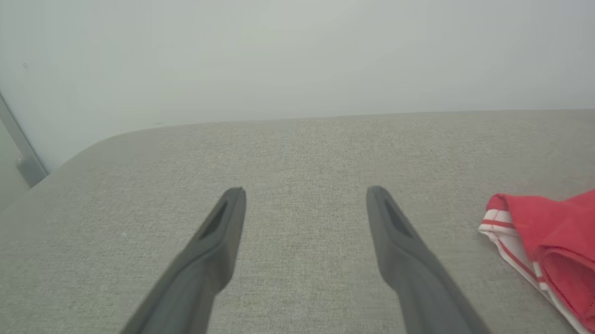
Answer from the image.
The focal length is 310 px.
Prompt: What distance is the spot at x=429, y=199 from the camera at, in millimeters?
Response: 266 millimeters

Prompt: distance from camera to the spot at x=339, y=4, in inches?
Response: 21 inches

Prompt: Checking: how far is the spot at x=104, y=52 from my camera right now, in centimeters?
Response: 63 centimeters

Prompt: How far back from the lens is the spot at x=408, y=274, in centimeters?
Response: 7 centimeters

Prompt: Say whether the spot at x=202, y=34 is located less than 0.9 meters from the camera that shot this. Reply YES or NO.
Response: YES

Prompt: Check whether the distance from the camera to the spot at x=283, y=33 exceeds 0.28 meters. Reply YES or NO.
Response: YES

